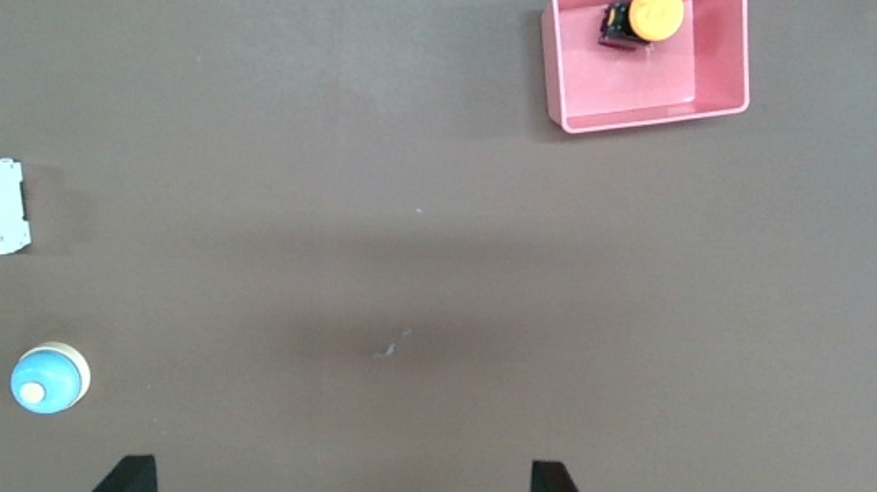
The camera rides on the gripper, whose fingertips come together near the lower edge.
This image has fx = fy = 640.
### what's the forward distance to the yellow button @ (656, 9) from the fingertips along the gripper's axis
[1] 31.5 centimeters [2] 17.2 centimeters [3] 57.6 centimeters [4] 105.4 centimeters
[1]

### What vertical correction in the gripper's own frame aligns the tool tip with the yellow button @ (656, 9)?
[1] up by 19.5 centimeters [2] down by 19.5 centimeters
[1]

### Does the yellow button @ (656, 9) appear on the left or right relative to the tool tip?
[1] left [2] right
[2]

